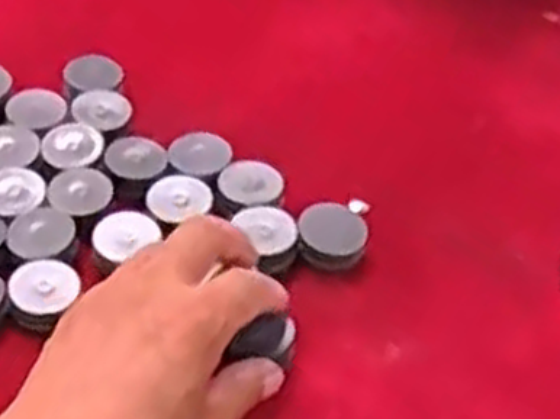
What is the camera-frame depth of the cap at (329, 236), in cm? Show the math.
Edge pixels: (298, 236), (369, 236)
Physical size across the line of sight ≈ 3.5 cm
Size in the image = 369 - 298 = 71 px
Focal length ≈ 1080 px
Distance = focal length × physical size / size in the image = 1080 × 3.5 / 71 = 53.2 cm
